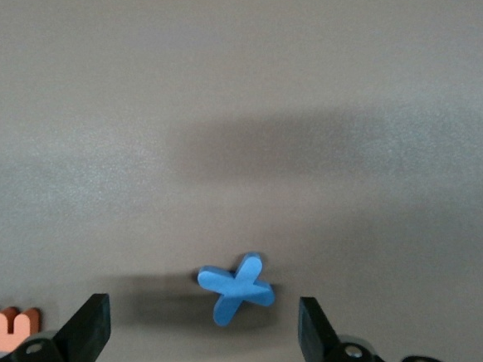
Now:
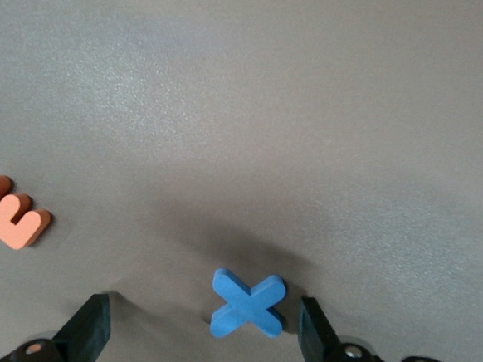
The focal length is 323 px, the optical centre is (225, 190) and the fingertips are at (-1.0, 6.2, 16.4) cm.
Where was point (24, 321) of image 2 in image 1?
out of view
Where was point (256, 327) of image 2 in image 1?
[251, 302]
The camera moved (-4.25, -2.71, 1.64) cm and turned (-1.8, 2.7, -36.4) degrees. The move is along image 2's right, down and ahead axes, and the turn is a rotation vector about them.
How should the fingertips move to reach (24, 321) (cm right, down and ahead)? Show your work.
Same point in image 1: out of view, so can't triangulate
Estimated depth ≈ 15.2 cm
Right of the camera ≈ -9.6 cm
Down from the camera ≈ 6.3 cm
Offset = (right, down, depth) - fingertips = (-9.6, 6.3, 15.2) - (-1.0, 6.2, 16.4) = (-8.6, 0.1, -1.2) cm
Is that point where the fingertips would close? no
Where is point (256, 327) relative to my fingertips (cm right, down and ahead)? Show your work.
Same point in image 1: (251, 302)
Lens distortion: small
With the camera's turn undone = (251, 302) rotated by (1.8, -2.7, 36.4) degrees = (169, 281)
Disparity in x = 169 - 256 = -87 px
Pixels from centre = 169 - 225 = -56 px
Depth = (focal length * move right - pixels from centre * move ahead) / disparity = (323 * (-4.25) - (-56) * 1.64) / (-87) = (-1372.75 - (-91.84)) / (-87) = -1280.91 / (-87) = 14.7 cm
Right of the camera = (x - centre x) * depth / focal length = (256 - 225) * 14.7 / 323 = 1.4 cm
Down from the camera = (y - centre y) * depth / focal length = (327 - 190) * 14.7 / 323 = 6.2 cm
Offset = (right, down, depth) - fingertips = (1.4, 6.2, 14.7) - (-1.0, 6.2, 16.4) = (2.4, 0.0, -1.7) cm
Is that point where the fingertips would close? maybe
